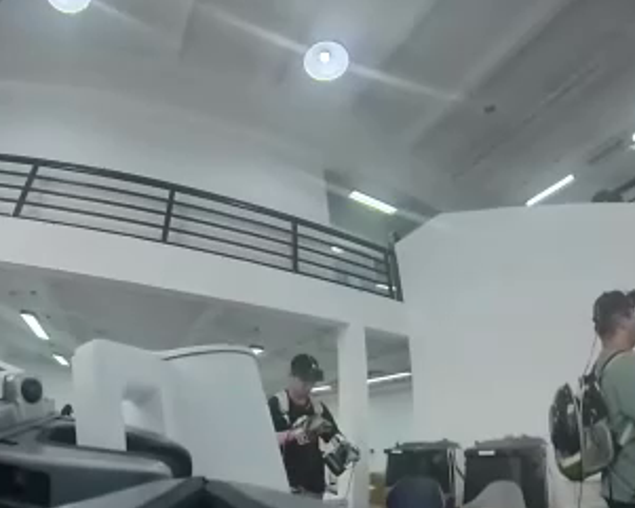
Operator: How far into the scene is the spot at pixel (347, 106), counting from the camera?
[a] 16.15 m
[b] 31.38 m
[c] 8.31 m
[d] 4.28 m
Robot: d
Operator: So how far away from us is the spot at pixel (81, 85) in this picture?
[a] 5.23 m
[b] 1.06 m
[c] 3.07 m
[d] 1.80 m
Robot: c
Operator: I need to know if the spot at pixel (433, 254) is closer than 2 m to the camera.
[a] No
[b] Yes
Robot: a
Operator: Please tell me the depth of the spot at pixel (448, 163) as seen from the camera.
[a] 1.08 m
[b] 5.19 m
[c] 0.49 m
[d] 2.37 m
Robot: b
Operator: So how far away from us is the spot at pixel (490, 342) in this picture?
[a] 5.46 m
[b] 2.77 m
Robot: b
